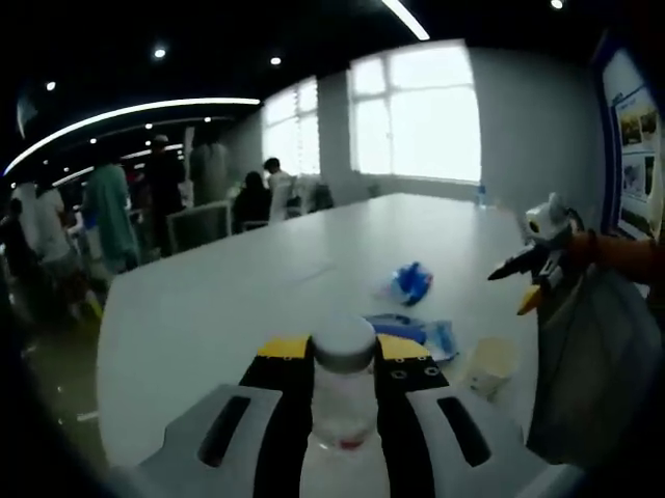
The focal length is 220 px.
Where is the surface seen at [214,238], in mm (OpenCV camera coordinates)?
(-782, -39, 1204)

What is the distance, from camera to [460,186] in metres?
2.126

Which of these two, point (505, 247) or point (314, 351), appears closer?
point (314, 351)

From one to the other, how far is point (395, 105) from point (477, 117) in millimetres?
1034

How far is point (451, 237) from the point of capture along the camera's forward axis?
847 millimetres

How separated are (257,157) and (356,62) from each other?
296.1 centimetres

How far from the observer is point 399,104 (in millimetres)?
2255

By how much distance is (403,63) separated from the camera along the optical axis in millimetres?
1982

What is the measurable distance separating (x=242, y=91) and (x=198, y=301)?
15.917 feet

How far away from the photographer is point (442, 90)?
1854mm

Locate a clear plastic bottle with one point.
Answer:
(344, 388)

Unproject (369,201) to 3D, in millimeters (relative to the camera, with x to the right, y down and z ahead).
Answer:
(231, -349, 1773)

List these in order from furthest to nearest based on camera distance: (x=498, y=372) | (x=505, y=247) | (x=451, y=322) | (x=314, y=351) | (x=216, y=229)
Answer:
1. (x=216, y=229)
2. (x=505, y=247)
3. (x=451, y=322)
4. (x=498, y=372)
5. (x=314, y=351)

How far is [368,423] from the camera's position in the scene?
0.663 ft

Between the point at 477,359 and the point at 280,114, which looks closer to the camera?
the point at 477,359

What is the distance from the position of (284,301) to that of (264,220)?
6.076ft

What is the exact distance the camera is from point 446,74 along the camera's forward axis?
5.664 feet

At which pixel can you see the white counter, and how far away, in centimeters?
(208, 301), 46.5 centimeters

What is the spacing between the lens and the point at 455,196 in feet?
7.221
